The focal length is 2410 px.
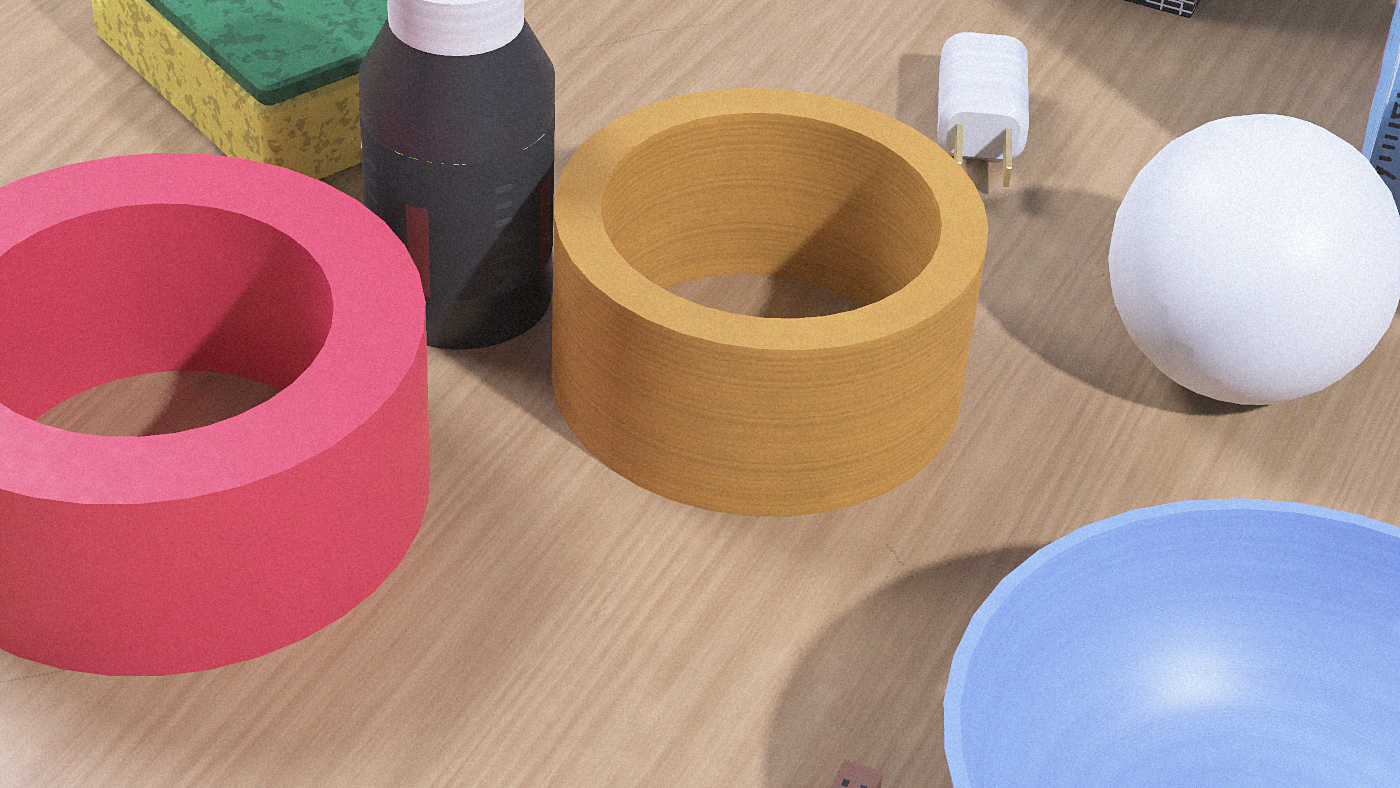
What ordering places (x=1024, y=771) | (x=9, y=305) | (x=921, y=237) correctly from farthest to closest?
(x=921, y=237), (x=9, y=305), (x=1024, y=771)

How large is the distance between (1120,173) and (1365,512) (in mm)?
133

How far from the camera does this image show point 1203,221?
529mm

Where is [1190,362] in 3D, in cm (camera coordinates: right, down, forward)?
(11.0, -0.7, 54.2)

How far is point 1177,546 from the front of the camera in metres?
0.484

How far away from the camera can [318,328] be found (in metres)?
0.528

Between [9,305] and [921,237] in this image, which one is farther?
[921,237]

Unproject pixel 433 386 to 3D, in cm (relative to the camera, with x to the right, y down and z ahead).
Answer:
(-6.2, -0.2, 55.9)

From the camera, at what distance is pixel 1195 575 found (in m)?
0.486

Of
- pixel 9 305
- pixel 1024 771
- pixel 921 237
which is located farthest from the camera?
pixel 921 237

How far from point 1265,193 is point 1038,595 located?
11.6 centimetres

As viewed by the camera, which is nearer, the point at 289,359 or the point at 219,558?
the point at 219,558

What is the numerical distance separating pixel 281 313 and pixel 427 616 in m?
0.082

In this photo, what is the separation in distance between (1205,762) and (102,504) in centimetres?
22.1

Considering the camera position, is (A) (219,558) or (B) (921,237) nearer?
(A) (219,558)

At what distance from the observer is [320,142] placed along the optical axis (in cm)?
60.7

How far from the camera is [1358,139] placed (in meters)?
0.655

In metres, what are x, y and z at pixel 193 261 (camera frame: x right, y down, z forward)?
(-0.113, -0.029, 0.537)

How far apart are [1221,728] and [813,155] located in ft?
0.556

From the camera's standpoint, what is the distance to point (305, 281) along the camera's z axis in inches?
20.63

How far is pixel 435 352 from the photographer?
56.8cm

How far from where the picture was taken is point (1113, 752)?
18.77 inches

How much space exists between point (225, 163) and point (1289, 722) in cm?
25.9
